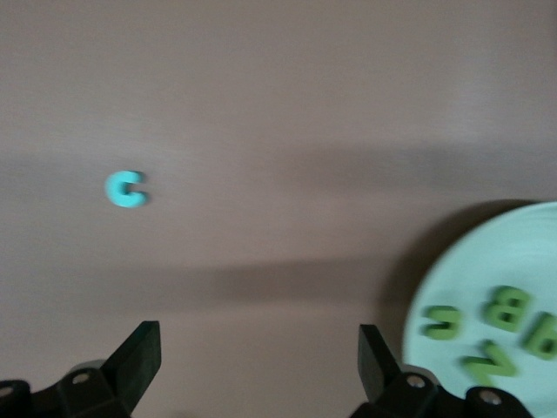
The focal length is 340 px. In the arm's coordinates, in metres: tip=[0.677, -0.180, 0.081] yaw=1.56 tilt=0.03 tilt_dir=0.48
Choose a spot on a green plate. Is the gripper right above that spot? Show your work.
Green plate: at (480, 328)
Where the gripper would land: (265, 284)
Gap right in the image ~ 0.159 m
Gap up in the image ~ -0.036 m
Image right, in the arm's axes = (cos(yaw), sin(yaw)) = (cos(1.56), sin(1.56)) = (0.011, 1.000)
Image up, in the arm's axes = (-sin(yaw), cos(yaw)) = (-1.000, 0.011)
Move = gap right * image right + gap up * image up = 0.159 * (0.011, 1.000) + (-0.036) * (-1.000, 0.011) = (0.038, 0.159) m
Goal = tip + move = (0.677, -0.180) + (0.038, 0.159) = (0.715, -0.021) m
Distance to move = sqrt(0.038**2 + 0.159**2) = 0.163 m
Lined up (within 0.02 m)? 0.163 >= 0.02, so no
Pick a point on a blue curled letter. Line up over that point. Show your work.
Blue curled letter: at (117, 186)
Where the gripper would land: (265, 284)
Gap right in the image ~ -0.100 m
Gap up in the image ~ 0.074 m
Image right, in the arm's axes = (cos(yaw), sin(yaw)) = (cos(1.56), sin(1.56)) = (0.011, 1.000)
Image up, in the arm's axes = (-sin(yaw), cos(yaw)) = (-1.000, 0.011)
Move = gap right * image right + gap up * image up = -0.100 * (0.011, 1.000) + 0.074 * (-1.000, 0.011) = (-0.075, -0.099) m
Goal = tip + move = (0.677, -0.180) + (-0.075, -0.099) = (0.602, -0.279) m
Distance to move = sqrt((-0.075)**2 + (-0.099)**2) = 0.124 m
Already lined up (within 0.02 m)? 0.124 >= 0.02, so no
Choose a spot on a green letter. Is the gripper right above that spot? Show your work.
Green letter: at (503, 313)
Where the gripper would land: (265, 284)
Gap right in the image ~ 0.173 m
Gap up in the image ~ -0.024 m
Image right, in the arm's axes = (cos(yaw), sin(yaw)) = (cos(1.56), sin(1.56)) = (0.011, 1.000)
Image up, in the arm's axes = (-sin(yaw), cos(yaw)) = (-1.000, 0.011)
Move = gap right * image right + gap up * image up = 0.173 * (0.011, 1.000) + (-0.024) * (-1.000, 0.011) = (0.026, 0.173) m
Goal = tip + move = (0.677, -0.180) + (0.026, 0.173) = (0.703, -0.007) m
Distance to move = sqrt(0.026**2 + 0.173**2) = 0.175 m
Lined up (within 0.02 m)? 0.175 >= 0.02, so no
